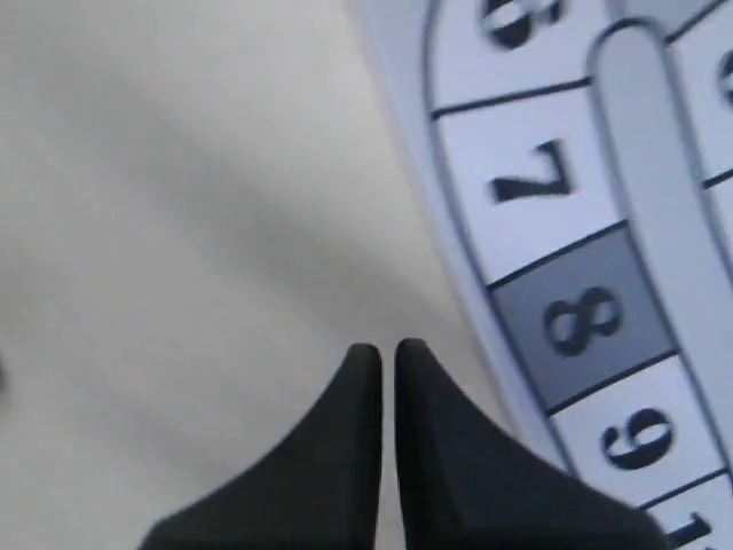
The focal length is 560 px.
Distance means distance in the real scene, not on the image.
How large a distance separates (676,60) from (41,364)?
0.21 m

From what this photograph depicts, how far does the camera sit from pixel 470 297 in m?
0.18

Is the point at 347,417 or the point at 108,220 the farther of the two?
the point at 108,220

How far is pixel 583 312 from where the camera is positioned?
0.584 feet

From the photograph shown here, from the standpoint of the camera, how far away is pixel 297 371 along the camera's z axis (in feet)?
0.59

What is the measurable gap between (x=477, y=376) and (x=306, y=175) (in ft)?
0.27

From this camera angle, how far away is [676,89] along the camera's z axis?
0.17m

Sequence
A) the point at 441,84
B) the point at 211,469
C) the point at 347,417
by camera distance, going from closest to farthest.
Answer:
the point at 347,417 → the point at 441,84 → the point at 211,469

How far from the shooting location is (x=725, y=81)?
0.16 metres

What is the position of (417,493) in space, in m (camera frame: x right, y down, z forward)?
(0.008, 0.035, 0.083)

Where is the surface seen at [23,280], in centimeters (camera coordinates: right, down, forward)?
(-10.4, 0.9, 17.4)

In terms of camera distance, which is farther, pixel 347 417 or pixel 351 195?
pixel 351 195

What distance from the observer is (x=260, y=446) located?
0.18 m

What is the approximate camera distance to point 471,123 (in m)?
0.17

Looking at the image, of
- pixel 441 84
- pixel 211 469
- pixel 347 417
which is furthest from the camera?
pixel 211 469

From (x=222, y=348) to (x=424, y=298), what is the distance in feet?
0.21

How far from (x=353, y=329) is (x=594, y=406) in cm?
8.2

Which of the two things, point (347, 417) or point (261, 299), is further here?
point (261, 299)

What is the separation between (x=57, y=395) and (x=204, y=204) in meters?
0.08

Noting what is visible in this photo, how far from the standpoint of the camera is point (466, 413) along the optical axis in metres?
0.09

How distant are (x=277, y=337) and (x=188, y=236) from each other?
0.04 metres

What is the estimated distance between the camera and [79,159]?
0.17m

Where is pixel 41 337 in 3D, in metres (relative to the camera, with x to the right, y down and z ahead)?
(-0.101, 0.027, 0.177)
